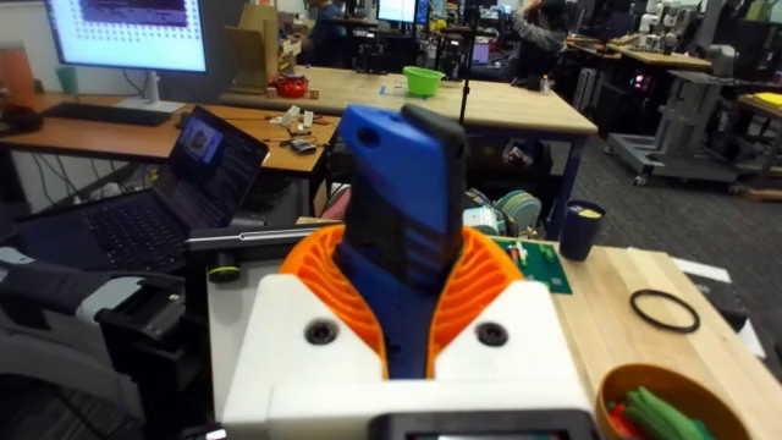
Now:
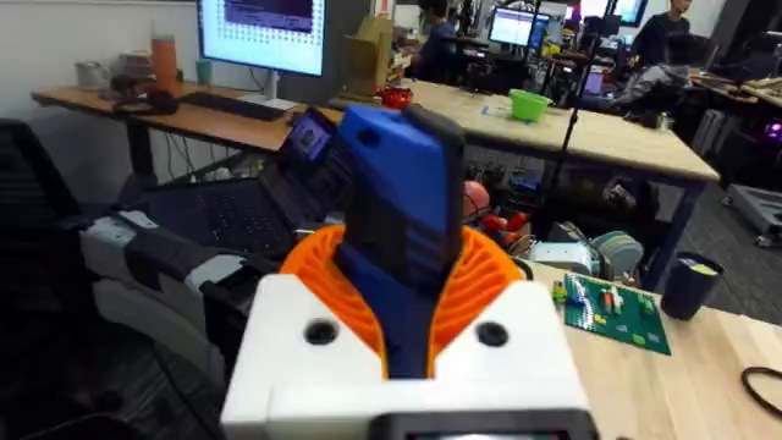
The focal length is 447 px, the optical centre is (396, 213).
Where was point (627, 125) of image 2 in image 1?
[515, 90]
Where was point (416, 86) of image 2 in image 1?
[310, 72]
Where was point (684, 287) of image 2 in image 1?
[575, 232]
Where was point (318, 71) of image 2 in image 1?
[201, 67]
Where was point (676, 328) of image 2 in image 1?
[574, 269]
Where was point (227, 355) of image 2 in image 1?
[140, 381]
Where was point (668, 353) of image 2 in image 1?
[570, 292]
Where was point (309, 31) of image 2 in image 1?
[185, 24]
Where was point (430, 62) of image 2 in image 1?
[321, 47]
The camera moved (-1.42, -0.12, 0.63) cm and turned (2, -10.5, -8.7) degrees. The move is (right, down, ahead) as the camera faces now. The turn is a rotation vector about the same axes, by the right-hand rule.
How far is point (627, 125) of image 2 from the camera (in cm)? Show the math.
Same point in image 1: (515, 90)
Lens distortion: small
With the camera's turn undone = (515, 90) rotated by (-2, 10.5, 8.7) degrees = (624, 125)
Disparity in x = 624 - 627 = -3 px, too small to triangulate
Depth by eye ~ 245.0 cm
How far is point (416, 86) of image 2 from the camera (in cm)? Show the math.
Same point in image 1: (310, 72)
Lens distortion: small
With the camera's turn undone = (310, 72) rotated by (-2, 10.5, 8.7) degrees = (414, 86)
Disparity in x = 414 - 416 = -2 px, too small to triangulate
Depth by eye ~ 265.1 cm
